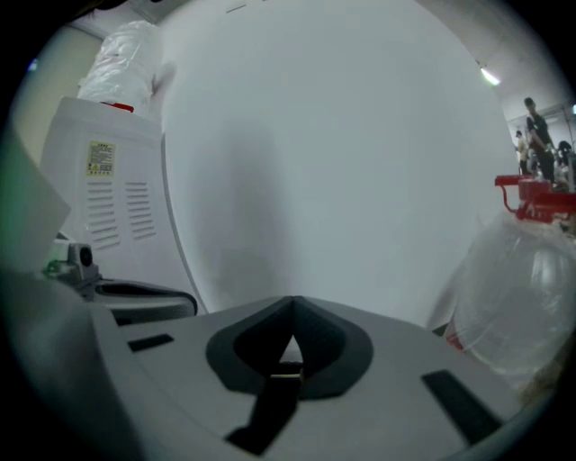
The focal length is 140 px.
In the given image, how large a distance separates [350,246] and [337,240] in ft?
0.083

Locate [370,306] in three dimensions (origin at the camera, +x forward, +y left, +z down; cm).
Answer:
(24.5, -17.0, 16.6)

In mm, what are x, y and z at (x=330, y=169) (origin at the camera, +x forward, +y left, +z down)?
(209, -65, -99)

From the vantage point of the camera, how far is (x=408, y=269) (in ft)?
0.718

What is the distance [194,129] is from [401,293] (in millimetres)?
587

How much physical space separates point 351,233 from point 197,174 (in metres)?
0.328

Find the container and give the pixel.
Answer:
[517,289]

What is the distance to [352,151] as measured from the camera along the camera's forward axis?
19.8 cm

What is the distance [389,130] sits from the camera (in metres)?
0.178

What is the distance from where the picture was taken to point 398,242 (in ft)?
0.698

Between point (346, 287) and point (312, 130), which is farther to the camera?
point (346, 287)

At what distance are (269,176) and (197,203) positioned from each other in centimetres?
16.8

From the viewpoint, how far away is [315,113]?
0.193 metres

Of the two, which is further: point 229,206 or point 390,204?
point 229,206

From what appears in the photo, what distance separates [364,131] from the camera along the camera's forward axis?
18.7 cm

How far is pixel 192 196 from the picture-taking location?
0.252 m

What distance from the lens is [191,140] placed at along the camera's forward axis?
0.231m

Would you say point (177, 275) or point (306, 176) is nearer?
point (306, 176)
